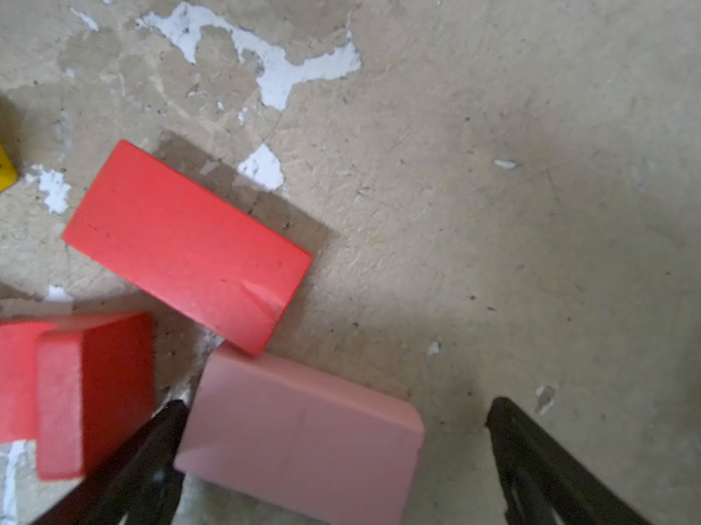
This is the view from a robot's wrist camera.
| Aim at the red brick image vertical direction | Up |
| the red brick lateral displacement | 1.6 inches to the left |
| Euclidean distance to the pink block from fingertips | 0.5 inches |
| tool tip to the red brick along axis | 0.6 inches |
